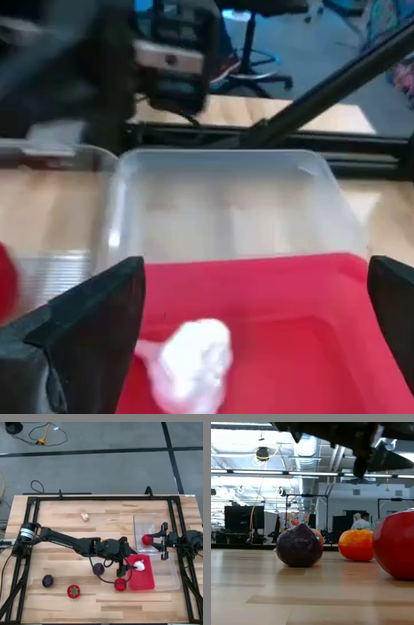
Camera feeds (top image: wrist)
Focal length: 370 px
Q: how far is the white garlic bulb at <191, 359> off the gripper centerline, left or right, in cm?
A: left: 2.8 cm
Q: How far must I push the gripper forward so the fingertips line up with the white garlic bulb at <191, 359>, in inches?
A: 2.9 in
